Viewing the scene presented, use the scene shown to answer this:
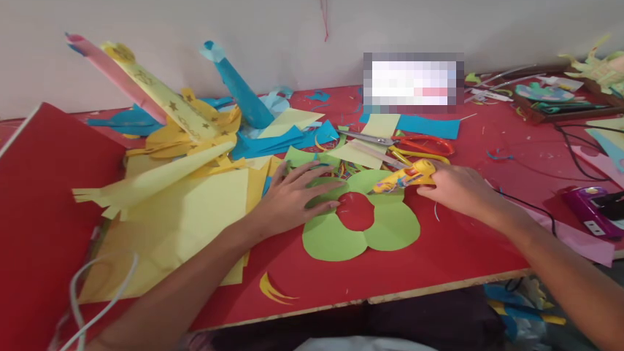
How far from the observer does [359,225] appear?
0.352 m

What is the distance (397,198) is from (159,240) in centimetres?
38.2

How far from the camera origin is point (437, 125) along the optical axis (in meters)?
0.451

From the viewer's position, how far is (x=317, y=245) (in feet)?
1.142

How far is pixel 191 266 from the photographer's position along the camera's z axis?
12.00 inches

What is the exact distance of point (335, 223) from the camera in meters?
0.362

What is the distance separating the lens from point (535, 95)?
46.5cm

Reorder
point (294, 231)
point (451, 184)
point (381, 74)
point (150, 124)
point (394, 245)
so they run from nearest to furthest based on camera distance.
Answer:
point (451, 184) → point (394, 245) → point (294, 231) → point (381, 74) → point (150, 124)

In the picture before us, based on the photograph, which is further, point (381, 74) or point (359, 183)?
point (381, 74)

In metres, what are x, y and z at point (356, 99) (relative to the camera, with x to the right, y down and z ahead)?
(0.106, -0.237, 0.530)

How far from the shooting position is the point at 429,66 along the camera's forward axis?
45.9 cm

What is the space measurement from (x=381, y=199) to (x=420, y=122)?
250 mm

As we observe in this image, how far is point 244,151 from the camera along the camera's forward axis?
47.2cm

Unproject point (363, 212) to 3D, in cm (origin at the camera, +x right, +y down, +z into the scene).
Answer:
(8.3, 7.8, 36.4)

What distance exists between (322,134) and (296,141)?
0.057m

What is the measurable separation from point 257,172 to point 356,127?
0.231m

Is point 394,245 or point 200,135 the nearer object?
point 394,245

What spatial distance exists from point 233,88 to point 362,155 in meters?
0.268

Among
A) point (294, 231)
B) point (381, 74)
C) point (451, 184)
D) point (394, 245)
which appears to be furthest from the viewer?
point (381, 74)

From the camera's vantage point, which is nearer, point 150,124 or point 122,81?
point 122,81

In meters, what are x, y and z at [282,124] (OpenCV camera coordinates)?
(-0.059, -0.140, 0.496)

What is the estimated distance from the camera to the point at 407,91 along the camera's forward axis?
0.470 meters

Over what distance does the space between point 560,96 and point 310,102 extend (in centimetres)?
58.4
